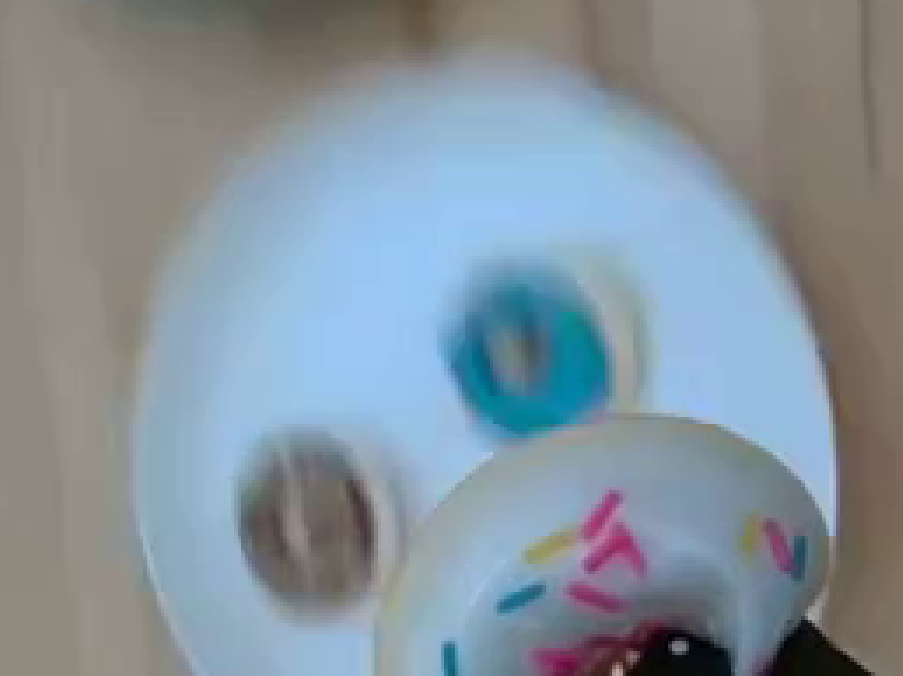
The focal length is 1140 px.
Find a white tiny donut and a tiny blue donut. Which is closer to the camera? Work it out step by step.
White tiny donut: pixel (631, 527), depth ≈ 10.0 cm
Tiny blue donut: pixel (540, 348), depth ≈ 28.1 cm
Compare the depths: 10.0 < 28.1
Closer: white tiny donut
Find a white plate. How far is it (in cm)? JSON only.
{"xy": [477, 162], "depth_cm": 28.8}
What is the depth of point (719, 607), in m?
0.099
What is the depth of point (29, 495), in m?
0.364
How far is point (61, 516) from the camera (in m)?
0.360
